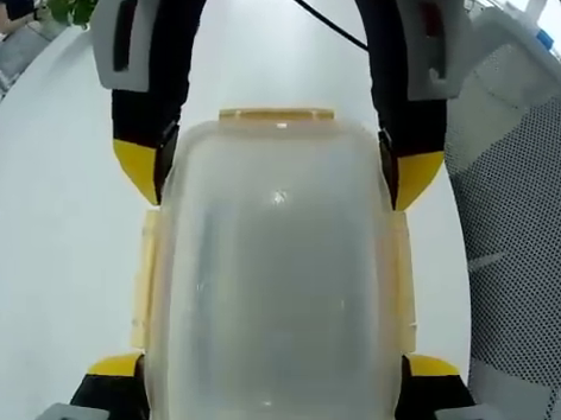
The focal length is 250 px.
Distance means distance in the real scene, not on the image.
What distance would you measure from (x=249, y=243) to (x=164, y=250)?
5.2 cm

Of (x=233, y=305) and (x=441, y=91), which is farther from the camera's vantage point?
(x=233, y=305)

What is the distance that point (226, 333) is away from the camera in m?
0.130

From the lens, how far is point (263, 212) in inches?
6.23

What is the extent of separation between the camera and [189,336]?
0.127m

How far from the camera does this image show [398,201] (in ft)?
0.339

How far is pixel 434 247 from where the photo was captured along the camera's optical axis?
0.173m

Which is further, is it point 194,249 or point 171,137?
point 194,249

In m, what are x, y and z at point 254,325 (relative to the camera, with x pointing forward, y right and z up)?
(0.133, -0.015, -0.066)

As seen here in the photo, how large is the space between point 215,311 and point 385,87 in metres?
0.138

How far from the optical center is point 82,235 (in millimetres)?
182

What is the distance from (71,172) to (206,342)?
0.249 meters

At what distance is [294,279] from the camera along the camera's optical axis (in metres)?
0.143

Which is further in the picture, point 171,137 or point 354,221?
point 354,221

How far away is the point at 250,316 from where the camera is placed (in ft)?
0.442

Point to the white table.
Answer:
(42,261)

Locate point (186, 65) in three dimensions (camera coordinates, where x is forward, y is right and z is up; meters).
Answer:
(0.075, -0.033, 0.053)

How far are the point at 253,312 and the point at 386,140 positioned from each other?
4.45 inches
